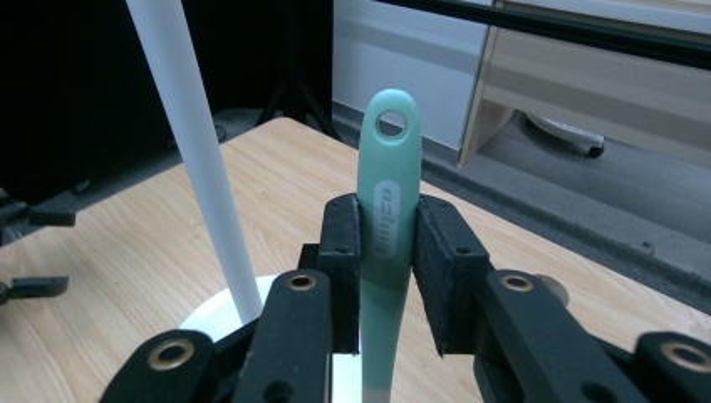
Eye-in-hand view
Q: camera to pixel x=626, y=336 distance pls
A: roughly 37.4 centimetres
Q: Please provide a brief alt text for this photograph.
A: Robot gripper above a wooden tabletop
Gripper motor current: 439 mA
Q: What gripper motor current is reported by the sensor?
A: The reported gripper motor current is 439 mA.
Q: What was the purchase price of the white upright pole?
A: The purchase price of the white pole cannot be determined from the photograph.
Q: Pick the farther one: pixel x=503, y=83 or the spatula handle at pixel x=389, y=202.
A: pixel x=503, y=83
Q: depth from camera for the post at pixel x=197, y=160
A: roughly 17.6 centimetres
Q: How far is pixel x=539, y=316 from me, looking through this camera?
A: roughly 6.0 centimetres
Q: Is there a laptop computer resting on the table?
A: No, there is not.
